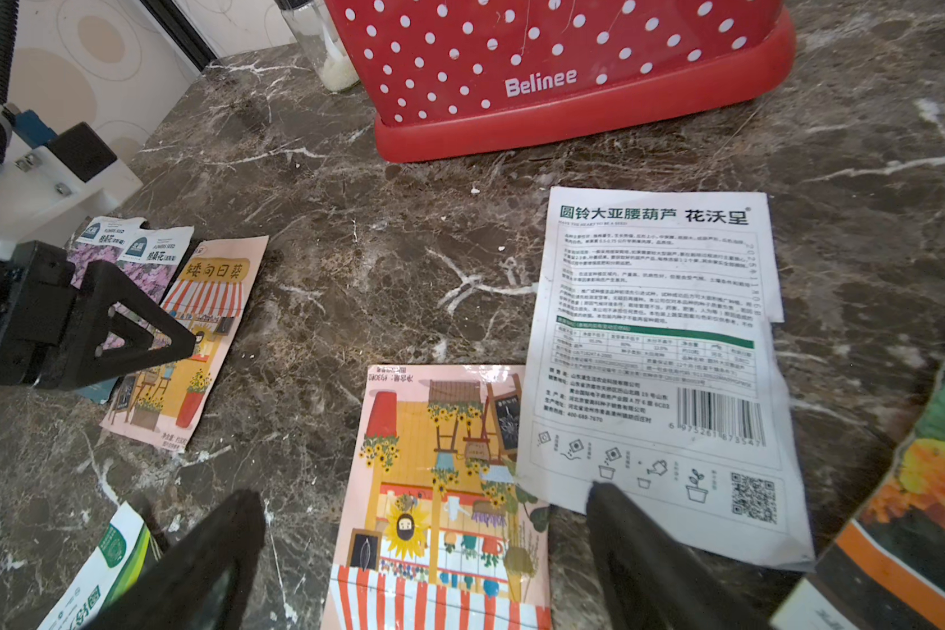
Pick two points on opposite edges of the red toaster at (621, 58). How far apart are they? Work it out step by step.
True size ≈ 26.1 cm
Opposite edges: (351, 58), (793, 58)
Size in the image = 793 - 351 = 442 px
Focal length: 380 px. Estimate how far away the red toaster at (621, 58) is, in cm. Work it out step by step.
Distance = focal length · true size / size in the image = 380 · 26.1 / 442 = 22.4 cm
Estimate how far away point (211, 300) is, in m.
0.333
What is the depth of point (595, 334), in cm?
20.2
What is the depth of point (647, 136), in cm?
25.5
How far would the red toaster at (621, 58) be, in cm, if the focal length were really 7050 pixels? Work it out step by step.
Distance = focal length · true size / size in the image = 7050 · 26.1 / 442 = 416.3 cm
